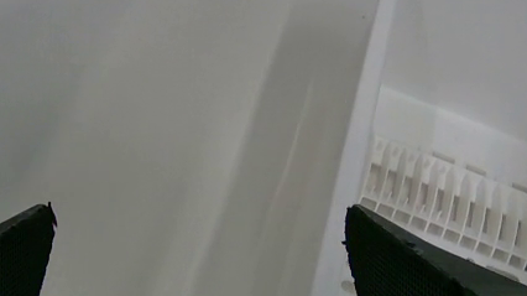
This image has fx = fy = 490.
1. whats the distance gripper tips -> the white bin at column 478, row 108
15.1 in
